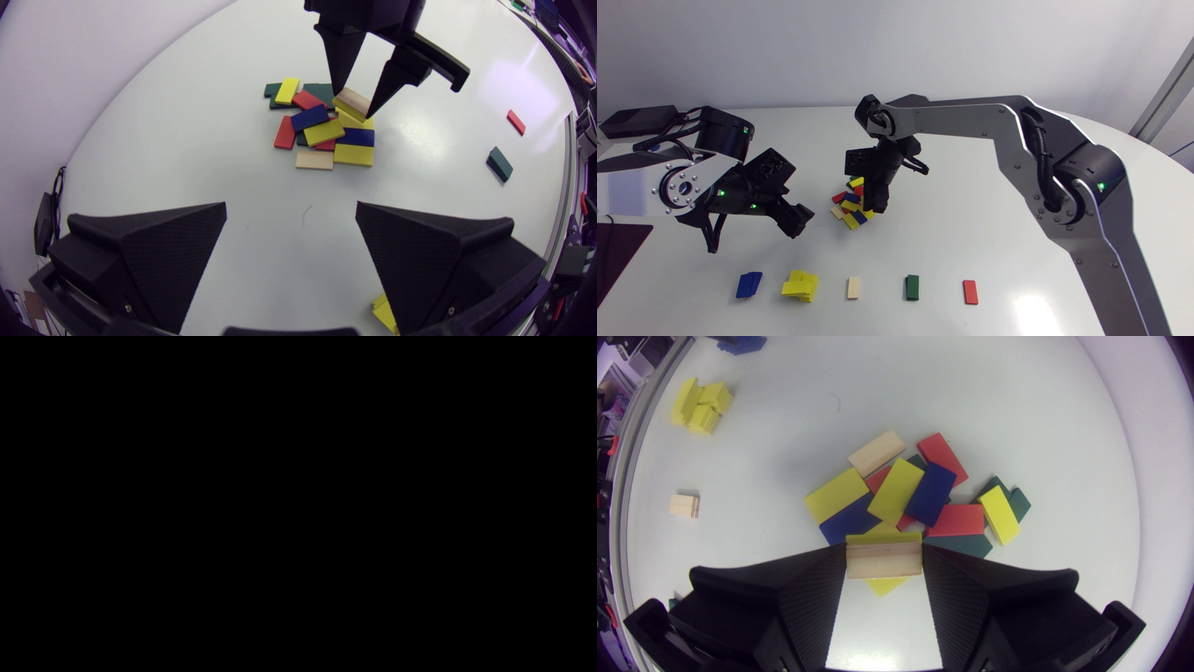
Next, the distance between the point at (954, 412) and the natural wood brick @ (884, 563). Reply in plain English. As the crow flies, the point at (954, 412) to the natural wood brick @ (884, 563) is 134 mm.
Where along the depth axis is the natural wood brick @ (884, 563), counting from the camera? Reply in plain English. The z-distance from the camera to the natural wood brick @ (884, 563) is 141 mm.
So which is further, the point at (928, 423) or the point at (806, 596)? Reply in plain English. When the point at (928, 423) and the point at (806, 596) are compared by camera distance, the farther is the point at (928, 423).
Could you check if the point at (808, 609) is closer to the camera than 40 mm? no
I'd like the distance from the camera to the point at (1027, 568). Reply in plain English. Relative to the camera, the point at (1027, 568) sits at a depth of 146 mm.
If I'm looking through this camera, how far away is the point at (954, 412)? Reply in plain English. The distance between the lens and the point at (954, 412) is 169 mm.
